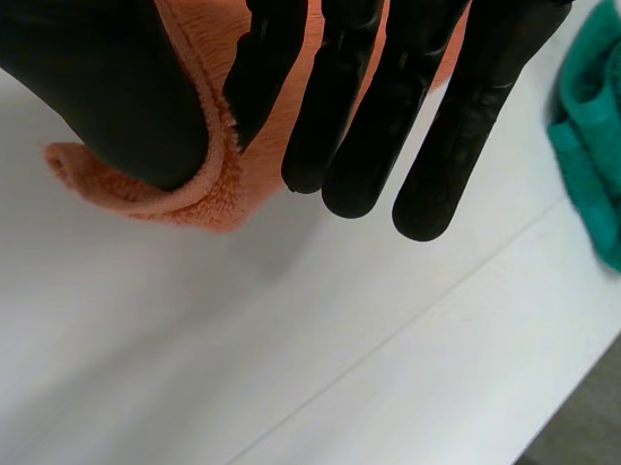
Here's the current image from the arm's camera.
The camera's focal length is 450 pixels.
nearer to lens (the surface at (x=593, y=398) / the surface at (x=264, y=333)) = The surface at (x=264, y=333).
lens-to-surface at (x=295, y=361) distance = 8.4 inches.
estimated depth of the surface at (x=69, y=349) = 6.4 inches.
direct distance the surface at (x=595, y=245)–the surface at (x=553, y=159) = 3.1 inches.
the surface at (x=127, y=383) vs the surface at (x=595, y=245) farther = The surface at (x=595, y=245).
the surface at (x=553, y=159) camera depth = 13.1 inches.
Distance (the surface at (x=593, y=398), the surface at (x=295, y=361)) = 39.4 inches.
